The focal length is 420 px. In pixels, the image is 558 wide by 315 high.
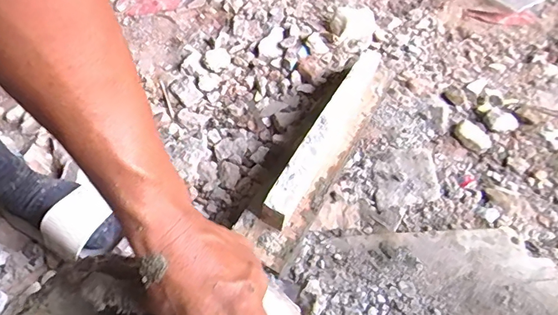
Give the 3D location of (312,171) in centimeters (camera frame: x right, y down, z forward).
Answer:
(4.9, 2.0, 60.9)

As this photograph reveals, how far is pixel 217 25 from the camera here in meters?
0.986

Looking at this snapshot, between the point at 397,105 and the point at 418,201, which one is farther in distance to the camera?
the point at 397,105

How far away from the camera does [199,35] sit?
3.178ft

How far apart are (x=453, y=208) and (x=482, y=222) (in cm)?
4.4

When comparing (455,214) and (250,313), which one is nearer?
(250,313)

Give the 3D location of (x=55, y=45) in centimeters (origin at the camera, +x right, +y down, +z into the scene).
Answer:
(-11.1, -5.6, 20.9)

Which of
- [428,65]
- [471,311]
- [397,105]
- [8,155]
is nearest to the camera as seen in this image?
[471,311]

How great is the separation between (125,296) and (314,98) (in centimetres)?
57.4

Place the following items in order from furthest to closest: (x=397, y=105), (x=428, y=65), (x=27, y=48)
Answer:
(x=428, y=65)
(x=397, y=105)
(x=27, y=48)

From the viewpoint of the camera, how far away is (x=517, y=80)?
0.841 m

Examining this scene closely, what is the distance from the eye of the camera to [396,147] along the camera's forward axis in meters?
0.718

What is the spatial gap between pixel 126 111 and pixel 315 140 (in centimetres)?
41.8

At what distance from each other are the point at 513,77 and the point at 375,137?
347 millimetres

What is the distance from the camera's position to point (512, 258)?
56.9 centimetres

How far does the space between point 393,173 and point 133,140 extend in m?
0.508

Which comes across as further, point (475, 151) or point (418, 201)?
point (475, 151)

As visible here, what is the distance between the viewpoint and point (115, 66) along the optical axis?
0.781ft

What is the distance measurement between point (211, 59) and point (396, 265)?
0.579 meters

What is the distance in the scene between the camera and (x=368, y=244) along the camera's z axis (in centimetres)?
61.0

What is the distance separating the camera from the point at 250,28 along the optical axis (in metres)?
0.952

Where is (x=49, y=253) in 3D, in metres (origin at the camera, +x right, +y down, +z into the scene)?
(-0.354, 0.148, 0.646)

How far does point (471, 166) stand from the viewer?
0.691 metres
